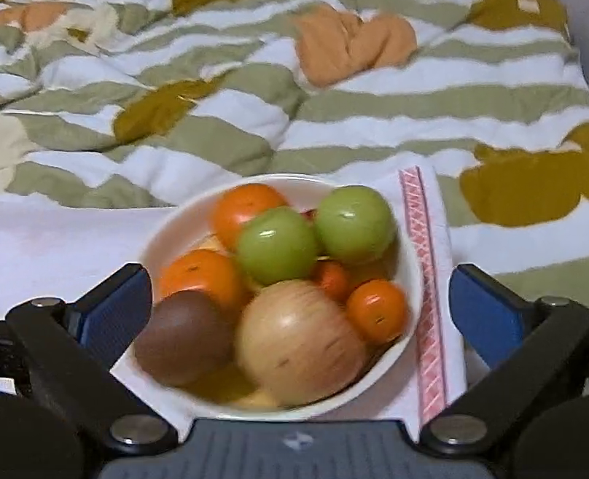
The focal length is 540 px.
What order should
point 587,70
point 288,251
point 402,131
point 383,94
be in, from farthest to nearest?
point 587,70, point 383,94, point 402,131, point 288,251

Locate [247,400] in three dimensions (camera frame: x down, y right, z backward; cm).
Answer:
(9.9, -2.8, -32.3)

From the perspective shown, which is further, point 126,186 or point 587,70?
point 587,70

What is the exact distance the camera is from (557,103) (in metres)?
0.75

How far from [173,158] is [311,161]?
194 mm

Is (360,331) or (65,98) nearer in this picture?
(360,331)

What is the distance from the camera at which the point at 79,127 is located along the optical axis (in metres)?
0.84

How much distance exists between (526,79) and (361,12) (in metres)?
0.39

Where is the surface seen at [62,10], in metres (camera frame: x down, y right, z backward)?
(-0.508, -0.540, -1.091)

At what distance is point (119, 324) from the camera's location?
0.12m

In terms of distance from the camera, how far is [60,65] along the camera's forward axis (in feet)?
3.16

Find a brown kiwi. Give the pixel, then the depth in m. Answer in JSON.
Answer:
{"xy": [184, 337], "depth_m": 0.303}

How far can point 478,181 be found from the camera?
1.951ft

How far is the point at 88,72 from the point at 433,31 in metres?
0.65

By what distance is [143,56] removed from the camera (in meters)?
0.99

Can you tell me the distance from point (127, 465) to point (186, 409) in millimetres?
301

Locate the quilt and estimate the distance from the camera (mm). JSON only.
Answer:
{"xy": [362, 103], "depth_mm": 838}

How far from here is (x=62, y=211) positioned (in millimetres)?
501

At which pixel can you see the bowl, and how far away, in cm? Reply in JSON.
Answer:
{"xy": [410, 271], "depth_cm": 35.5}

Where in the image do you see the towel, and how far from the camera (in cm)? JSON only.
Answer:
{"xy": [56, 249], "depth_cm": 44.4}

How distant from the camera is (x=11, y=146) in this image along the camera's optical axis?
829 millimetres
